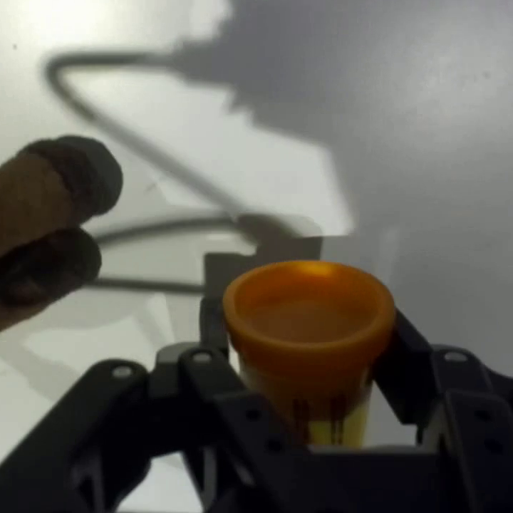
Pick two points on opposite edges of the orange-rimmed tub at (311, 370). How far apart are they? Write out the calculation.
Actual size ≈ 4.1 cm
Edge pixels: (226, 326), (373, 367)
Apparent size = √((373 - 226)² + (367 - 326)²) = 153 px
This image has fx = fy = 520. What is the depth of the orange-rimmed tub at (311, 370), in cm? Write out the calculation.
Distance = focal length × actual size / apparent size = 520 × 4.1 / 153 = 13.9 cm
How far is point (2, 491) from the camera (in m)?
0.084
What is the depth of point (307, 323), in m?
0.156
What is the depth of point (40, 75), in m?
0.186
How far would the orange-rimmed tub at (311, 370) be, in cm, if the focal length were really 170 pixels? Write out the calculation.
Distance = focal length × actual size / apparent size = 170 × 4.1 / 153 = 4.6 cm
